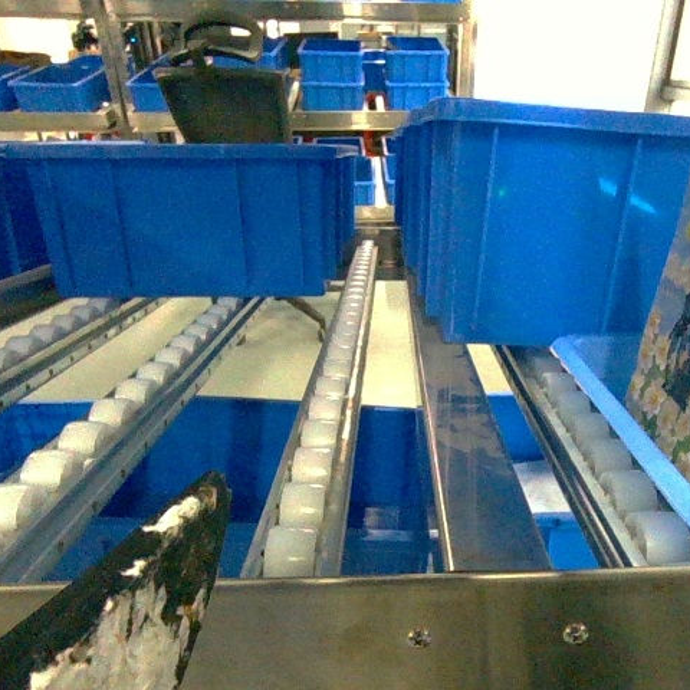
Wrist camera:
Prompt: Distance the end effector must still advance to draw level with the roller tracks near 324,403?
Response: 0.257 m in the pointing direction.

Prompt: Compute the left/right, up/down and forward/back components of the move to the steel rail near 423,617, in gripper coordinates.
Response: In the gripper's frame, the offset from the fingertips to the steel rail near 423,617 is 0.008 m to the left, 0.105 m down and 0.049 m forward.

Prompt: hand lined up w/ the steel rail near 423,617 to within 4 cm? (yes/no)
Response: No.

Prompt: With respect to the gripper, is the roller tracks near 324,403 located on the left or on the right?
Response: Pretty sure it's left.

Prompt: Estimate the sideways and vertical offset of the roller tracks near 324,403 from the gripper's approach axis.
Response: The gripper should go 0.075 m to the left and 0.162 m down.

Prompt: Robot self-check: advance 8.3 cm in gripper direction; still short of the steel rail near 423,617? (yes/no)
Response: No.

